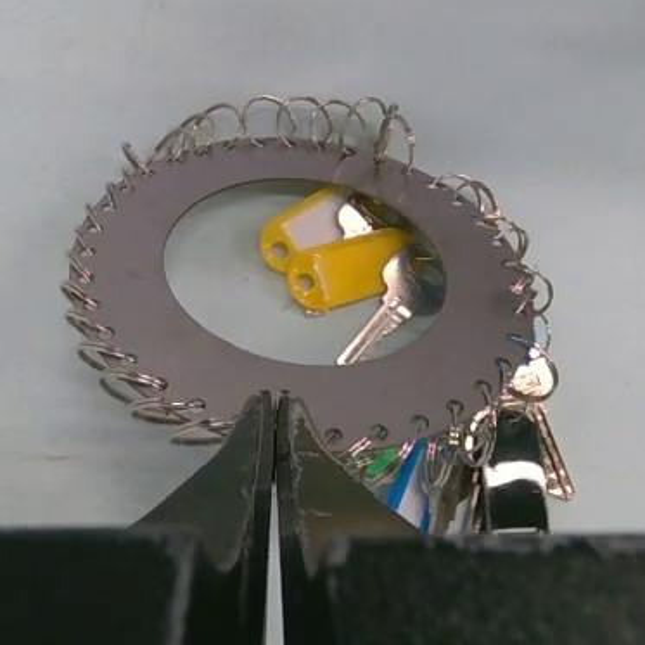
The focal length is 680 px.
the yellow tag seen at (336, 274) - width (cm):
2.1
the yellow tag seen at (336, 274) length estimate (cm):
3.5
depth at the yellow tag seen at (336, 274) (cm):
23.1
